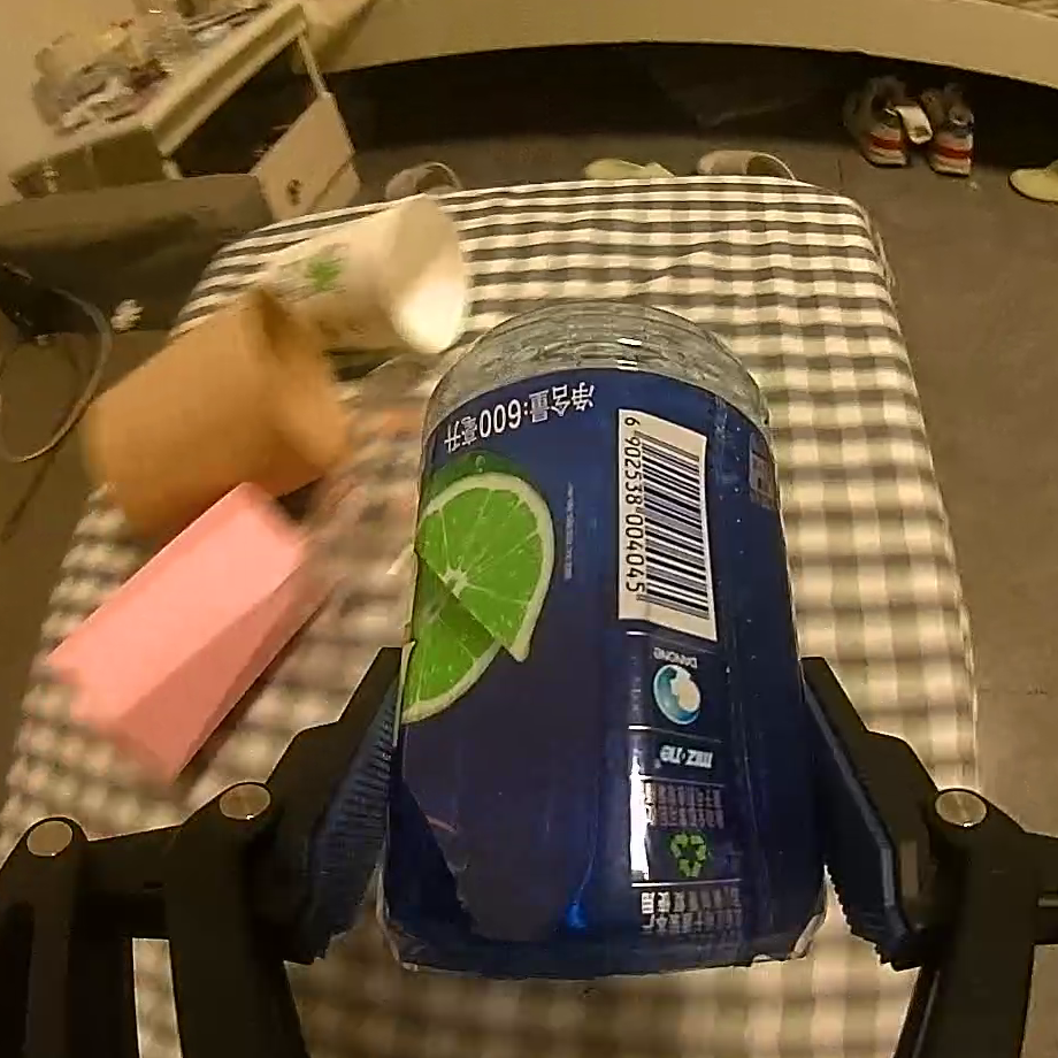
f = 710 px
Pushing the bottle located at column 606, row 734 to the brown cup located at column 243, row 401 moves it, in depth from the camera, farther
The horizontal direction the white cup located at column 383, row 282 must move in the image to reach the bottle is right.
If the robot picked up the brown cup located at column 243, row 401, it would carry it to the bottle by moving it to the right in the frame.
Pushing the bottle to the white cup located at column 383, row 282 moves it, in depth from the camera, farther
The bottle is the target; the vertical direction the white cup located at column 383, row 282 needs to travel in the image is down.
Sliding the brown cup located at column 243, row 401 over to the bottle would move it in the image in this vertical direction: down.
